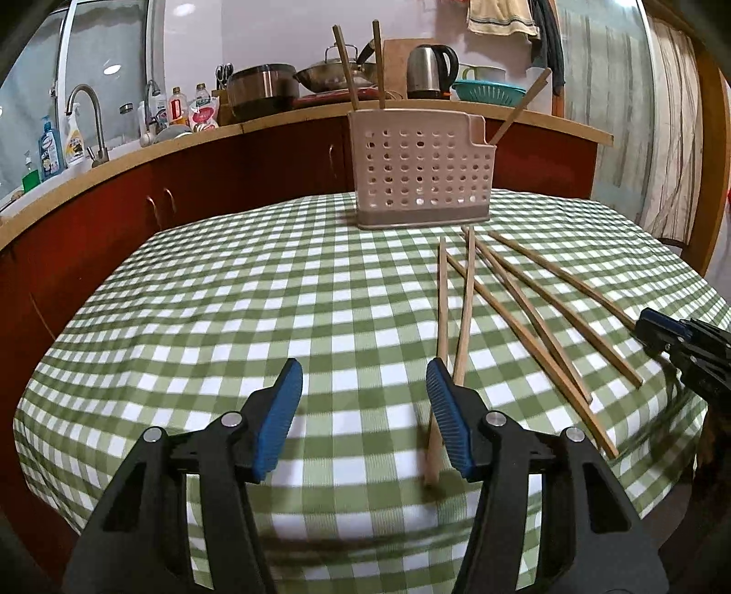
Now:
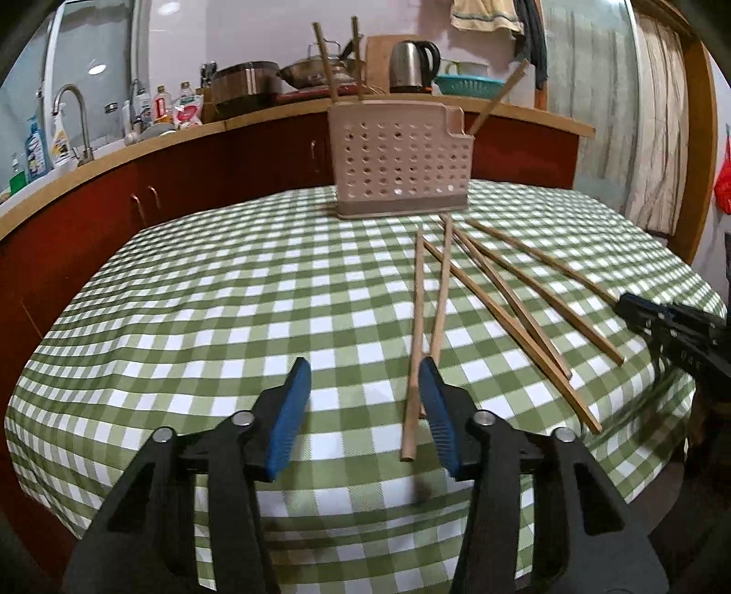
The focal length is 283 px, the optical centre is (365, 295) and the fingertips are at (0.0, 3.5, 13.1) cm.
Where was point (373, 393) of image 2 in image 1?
[396, 415]
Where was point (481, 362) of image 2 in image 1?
[504, 385]
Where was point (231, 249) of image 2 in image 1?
[249, 258]
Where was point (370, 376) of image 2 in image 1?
[394, 398]
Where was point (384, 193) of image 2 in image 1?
[406, 203]
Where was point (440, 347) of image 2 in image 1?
[464, 369]
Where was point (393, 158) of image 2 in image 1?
[415, 167]
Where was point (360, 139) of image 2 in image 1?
[382, 147]
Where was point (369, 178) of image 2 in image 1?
[391, 188]
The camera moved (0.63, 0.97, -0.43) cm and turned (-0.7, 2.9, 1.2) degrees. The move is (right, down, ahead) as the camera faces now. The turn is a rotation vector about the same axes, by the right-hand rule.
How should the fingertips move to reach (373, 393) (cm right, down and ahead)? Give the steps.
In image 1: (396, 415)
Lens distortion: too large to triangulate
Depth ≈ 14.4 cm
Right of the camera ≈ 0.4 cm
Down from the camera ≈ 5.2 cm
Offset = (right, down, depth) - fingertips = (0.4, 5.2, 14.4) - (0.0, 3.5, 13.1) = (0.4, 1.7, 1.3) cm
Between the fingers? no
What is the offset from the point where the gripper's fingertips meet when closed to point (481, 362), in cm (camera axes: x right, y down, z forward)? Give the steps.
In image 1: (504, 385)
Lens distortion: too large to triangulate
Depth ≈ 15.5 cm
Right of the camera ≈ 6.9 cm
Down from the camera ≈ 4.0 cm
Offset = (right, down, depth) - fingertips = (6.9, 4.0, 15.5) - (0.0, 3.5, 13.1) = (6.9, 0.5, 2.4) cm
Between the fingers? no
